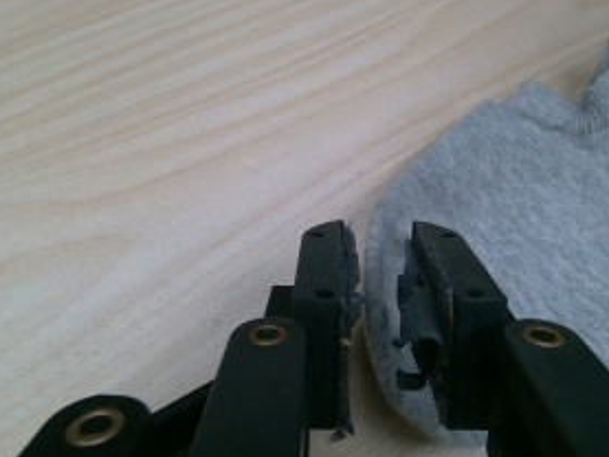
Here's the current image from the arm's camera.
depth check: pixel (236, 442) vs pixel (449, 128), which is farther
pixel (449, 128)
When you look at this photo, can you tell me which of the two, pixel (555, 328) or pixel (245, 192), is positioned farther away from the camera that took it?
pixel (245, 192)
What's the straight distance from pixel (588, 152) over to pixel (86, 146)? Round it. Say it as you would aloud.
fifteen centimetres
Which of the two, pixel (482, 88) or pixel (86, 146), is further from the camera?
pixel (482, 88)
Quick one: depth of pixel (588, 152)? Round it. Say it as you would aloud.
fifteen centimetres
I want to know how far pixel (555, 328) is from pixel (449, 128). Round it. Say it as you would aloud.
ten centimetres
